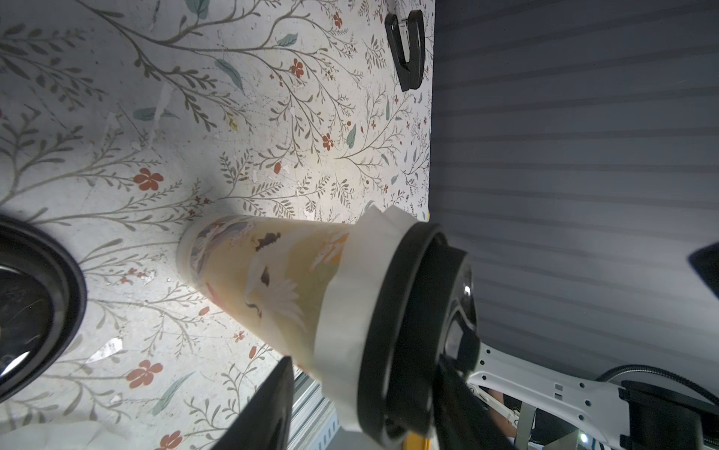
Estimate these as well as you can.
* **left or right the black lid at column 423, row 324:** right
